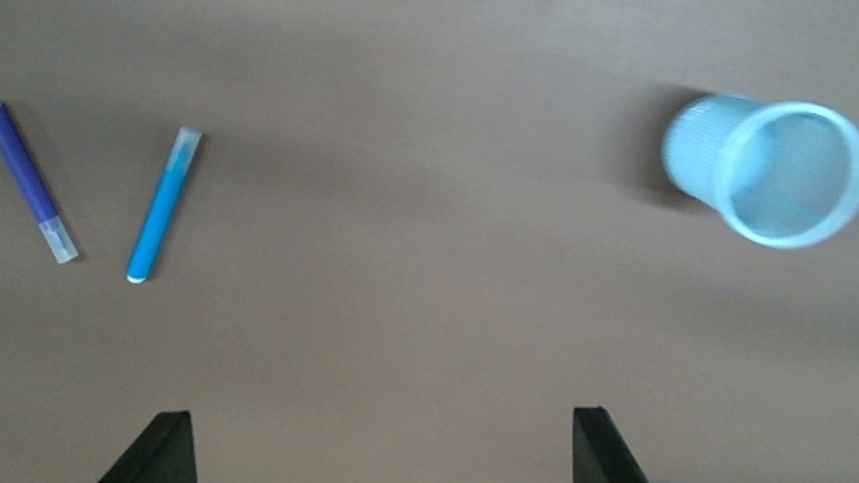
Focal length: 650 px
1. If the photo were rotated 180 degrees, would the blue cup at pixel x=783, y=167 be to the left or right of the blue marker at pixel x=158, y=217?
left
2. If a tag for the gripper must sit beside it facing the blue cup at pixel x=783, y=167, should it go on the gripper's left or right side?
right
